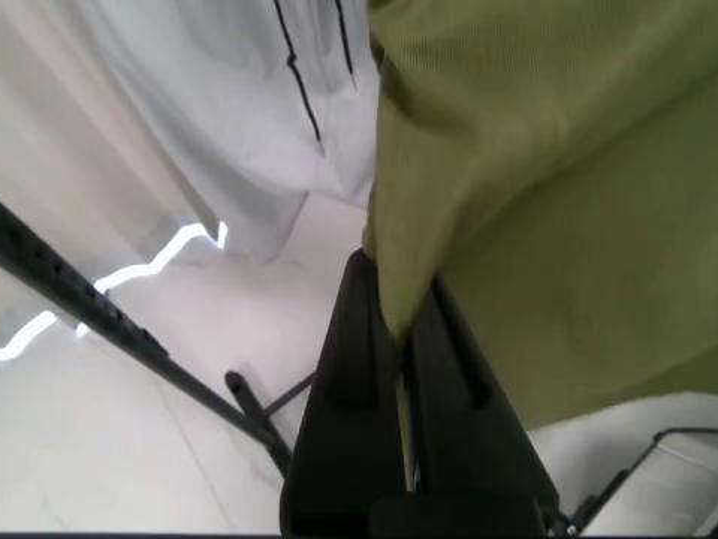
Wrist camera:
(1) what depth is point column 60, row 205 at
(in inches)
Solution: It's 42.0in away.
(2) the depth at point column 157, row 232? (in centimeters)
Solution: 127.5cm.
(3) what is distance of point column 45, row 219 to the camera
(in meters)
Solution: The camera is 1.065m from point column 45, row 219.
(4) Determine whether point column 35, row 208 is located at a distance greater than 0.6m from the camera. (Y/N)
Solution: Y.
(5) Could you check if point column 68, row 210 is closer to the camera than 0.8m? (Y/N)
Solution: N.
